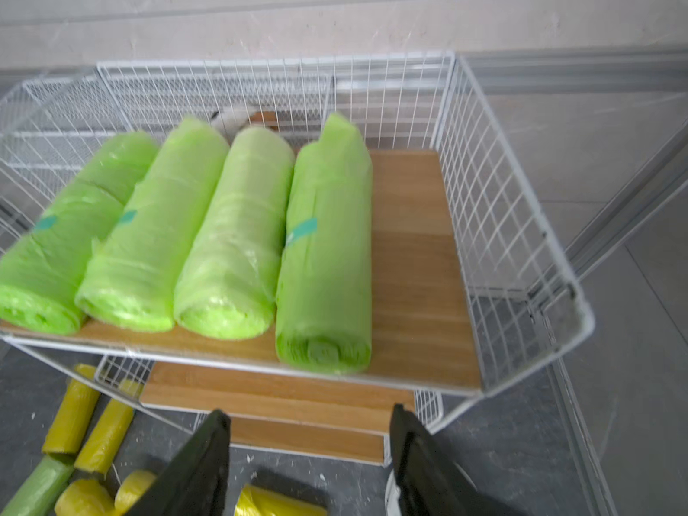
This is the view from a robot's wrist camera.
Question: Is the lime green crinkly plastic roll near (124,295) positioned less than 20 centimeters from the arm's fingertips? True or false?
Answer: True

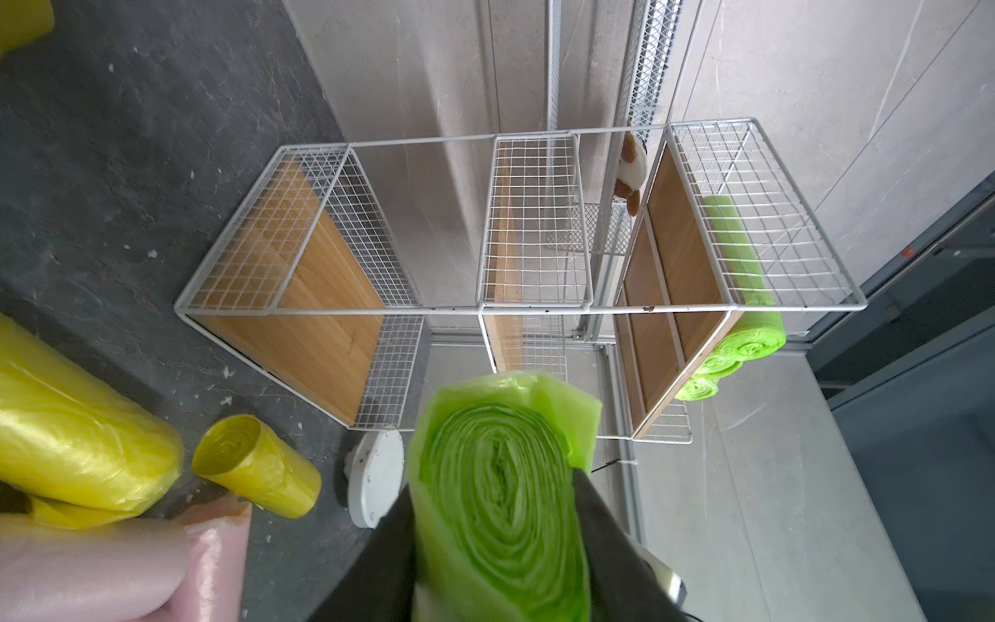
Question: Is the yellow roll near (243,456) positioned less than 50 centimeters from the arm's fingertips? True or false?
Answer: True

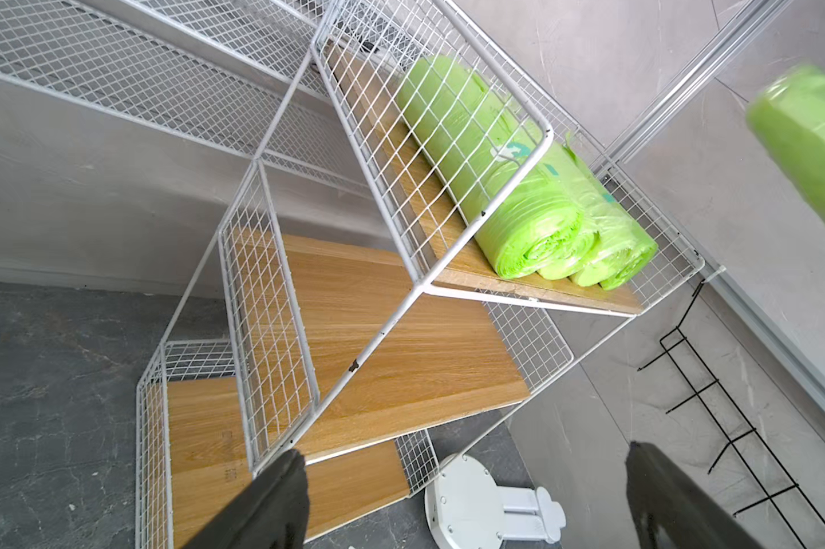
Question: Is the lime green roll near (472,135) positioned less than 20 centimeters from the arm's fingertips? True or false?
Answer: True

